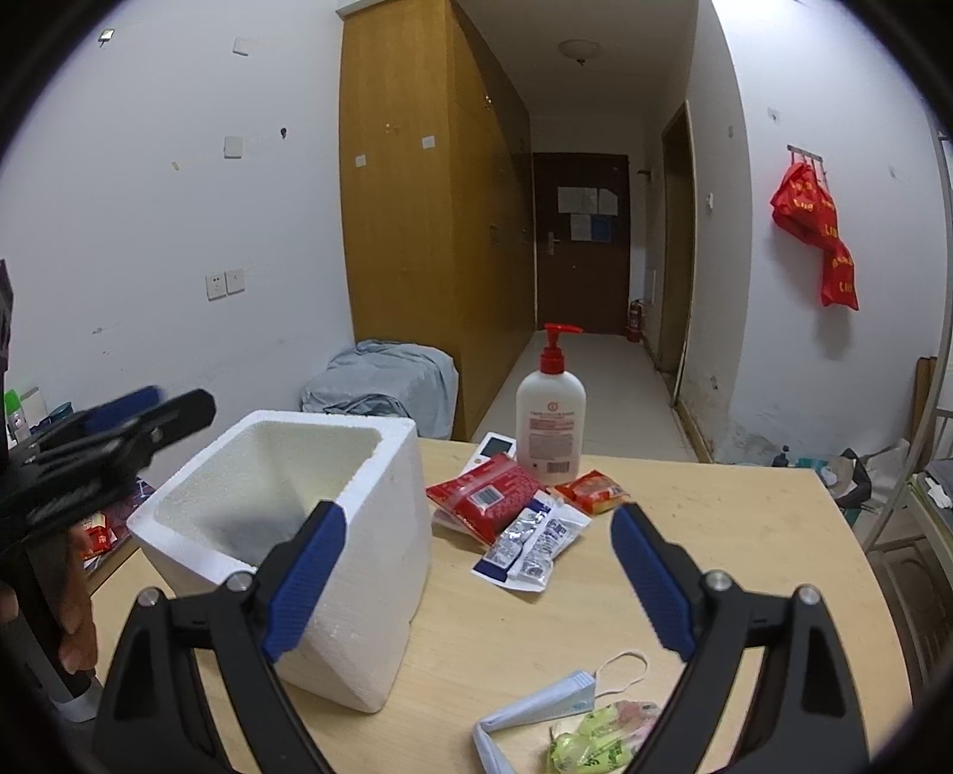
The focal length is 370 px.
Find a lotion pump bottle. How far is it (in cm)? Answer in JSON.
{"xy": [551, 396], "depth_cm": 39.4}
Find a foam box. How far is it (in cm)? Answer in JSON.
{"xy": [246, 493], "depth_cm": 27.3}
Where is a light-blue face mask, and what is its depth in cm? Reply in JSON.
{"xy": [573, 694], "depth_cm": 18.3}
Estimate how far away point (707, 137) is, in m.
1.23
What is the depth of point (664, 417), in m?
2.12
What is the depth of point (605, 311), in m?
3.79
